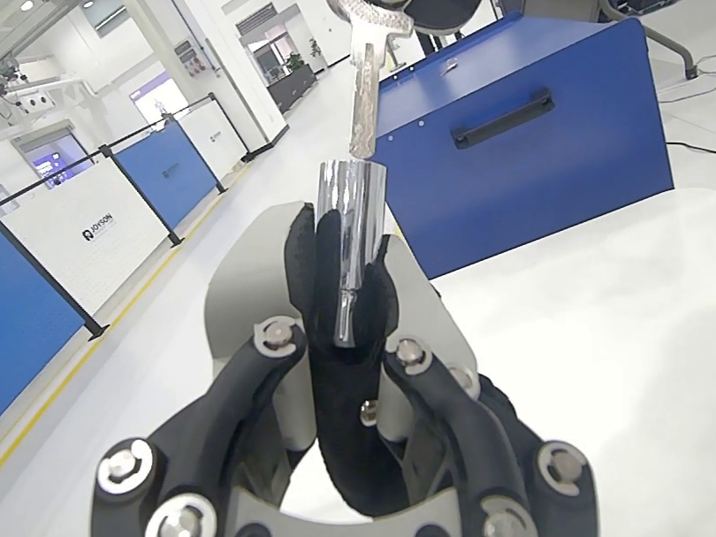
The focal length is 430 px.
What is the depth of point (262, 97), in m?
6.44
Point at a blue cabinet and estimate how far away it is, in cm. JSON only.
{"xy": [516, 134], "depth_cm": 60.2}
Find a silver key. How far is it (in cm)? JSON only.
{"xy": [367, 73], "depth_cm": 12.6}
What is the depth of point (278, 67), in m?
7.58
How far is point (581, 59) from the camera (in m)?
0.55
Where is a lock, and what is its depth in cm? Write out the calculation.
Pixel: (353, 233)
Opposite edges: (350, 157), (350, 344)
Apparent size = 344 − 157 = 187 px
Physical size ≈ 5.0 cm
Depth = focal length × physical size / apparent size = 430 × 5.0 / 187 = 11.5 cm
